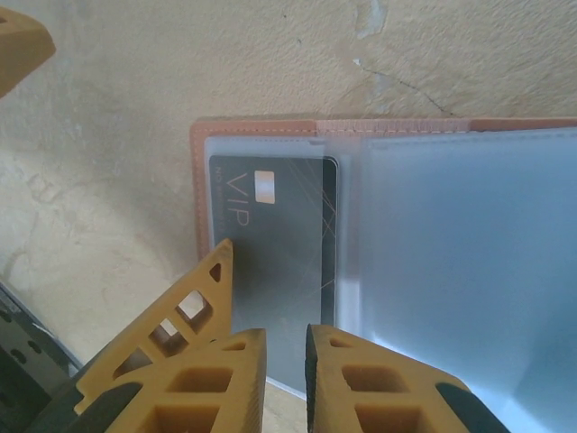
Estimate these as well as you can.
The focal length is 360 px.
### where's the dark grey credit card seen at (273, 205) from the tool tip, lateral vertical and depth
Left by 6 millimetres, up by 20 millimetres, forward by 43 millimetres

